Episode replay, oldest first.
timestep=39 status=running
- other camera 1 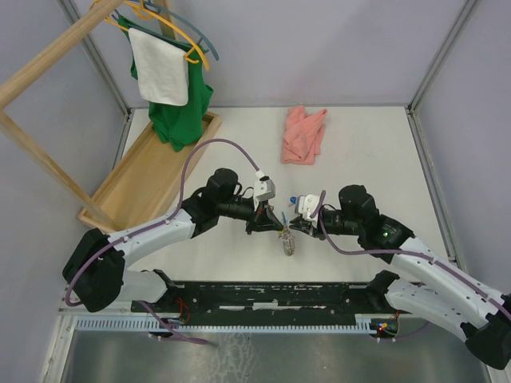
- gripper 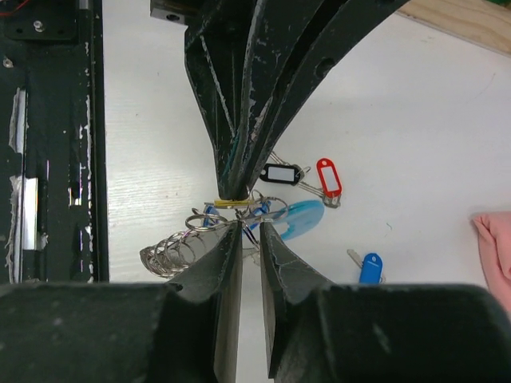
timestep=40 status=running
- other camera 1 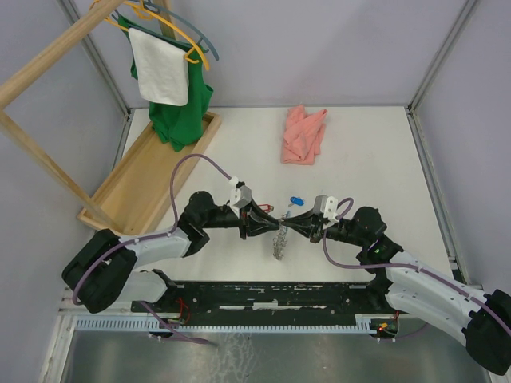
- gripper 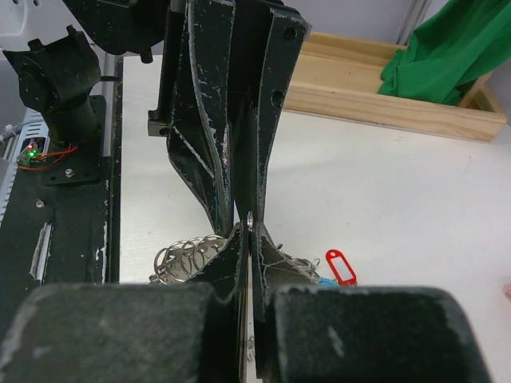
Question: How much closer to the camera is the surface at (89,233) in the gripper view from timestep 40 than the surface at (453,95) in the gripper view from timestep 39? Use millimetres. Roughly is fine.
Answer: 80 mm

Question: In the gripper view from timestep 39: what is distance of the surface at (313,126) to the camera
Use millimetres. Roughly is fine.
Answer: 379 mm

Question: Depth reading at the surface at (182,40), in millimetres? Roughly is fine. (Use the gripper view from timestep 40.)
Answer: 156 mm

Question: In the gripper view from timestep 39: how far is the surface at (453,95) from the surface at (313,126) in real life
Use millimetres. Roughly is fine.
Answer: 227 mm

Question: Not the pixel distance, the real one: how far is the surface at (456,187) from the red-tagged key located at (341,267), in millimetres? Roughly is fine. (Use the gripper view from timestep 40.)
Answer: 247 mm

